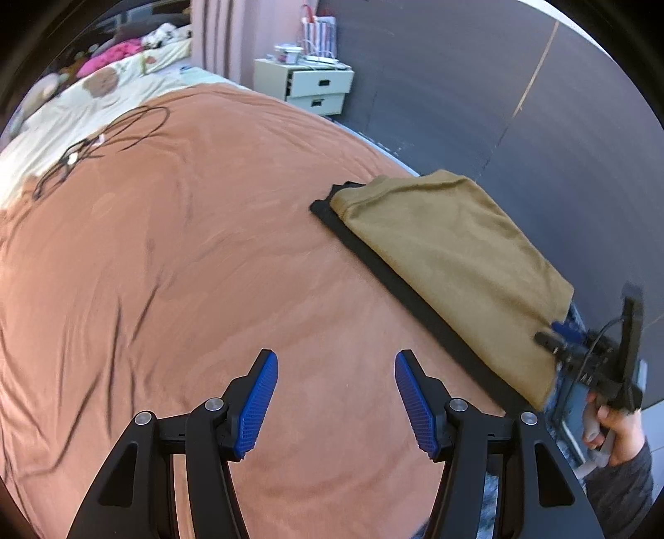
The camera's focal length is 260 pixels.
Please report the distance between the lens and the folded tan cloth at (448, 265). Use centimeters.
26.4 cm
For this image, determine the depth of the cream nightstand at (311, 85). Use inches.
37.6 in
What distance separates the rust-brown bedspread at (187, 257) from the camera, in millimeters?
252 mm
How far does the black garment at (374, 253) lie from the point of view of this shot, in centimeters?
27.8 cm
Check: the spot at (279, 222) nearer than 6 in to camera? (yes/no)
no
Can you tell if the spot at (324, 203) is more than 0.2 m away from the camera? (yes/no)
yes
